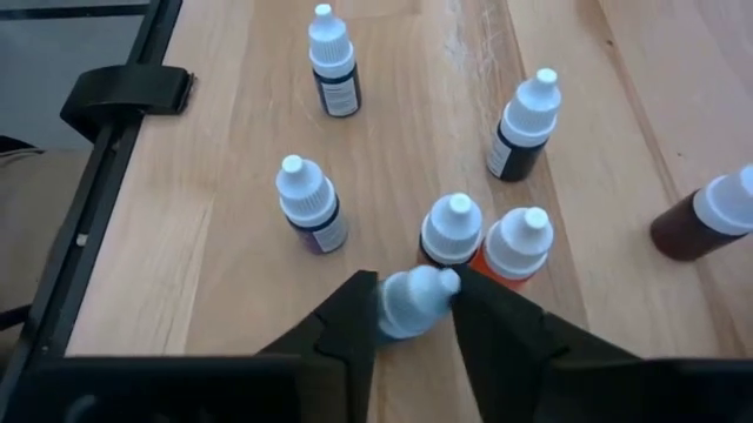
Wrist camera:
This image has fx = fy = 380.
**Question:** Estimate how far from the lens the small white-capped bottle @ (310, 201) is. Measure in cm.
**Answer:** ~11.5cm

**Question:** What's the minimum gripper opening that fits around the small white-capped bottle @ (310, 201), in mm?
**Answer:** ~17mm

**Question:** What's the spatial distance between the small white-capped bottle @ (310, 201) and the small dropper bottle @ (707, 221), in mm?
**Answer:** ~123mm

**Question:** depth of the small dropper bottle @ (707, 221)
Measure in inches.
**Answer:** ~4.6in

